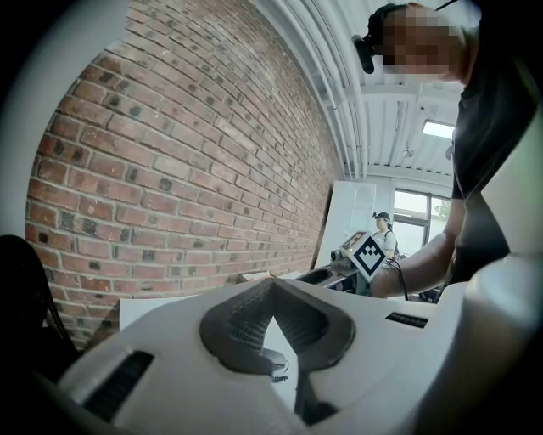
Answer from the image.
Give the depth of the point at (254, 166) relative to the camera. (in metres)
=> 0.614 m.
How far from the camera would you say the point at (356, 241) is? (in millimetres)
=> 208 mm.
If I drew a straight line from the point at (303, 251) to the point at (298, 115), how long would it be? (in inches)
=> 49.8 in.
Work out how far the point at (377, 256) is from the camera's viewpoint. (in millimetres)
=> 183 mm.
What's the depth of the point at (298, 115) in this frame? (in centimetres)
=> 84.3 cm.
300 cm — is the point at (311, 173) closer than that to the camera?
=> Yep.
